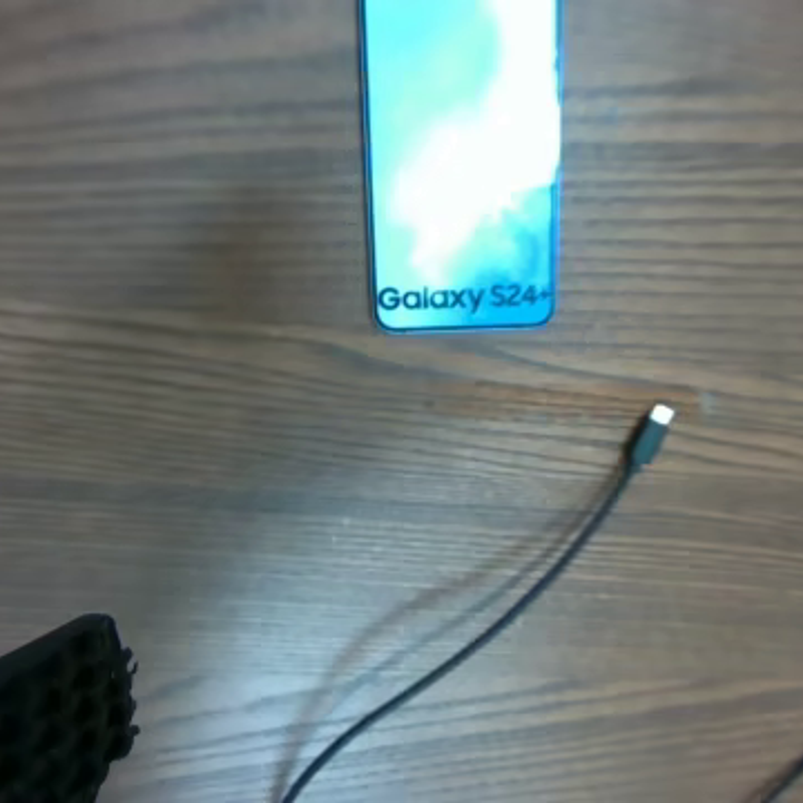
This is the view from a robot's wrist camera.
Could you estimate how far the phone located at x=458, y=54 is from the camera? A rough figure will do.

27 cm

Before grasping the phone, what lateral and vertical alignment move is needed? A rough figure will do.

1 cm left, then 7 cm up

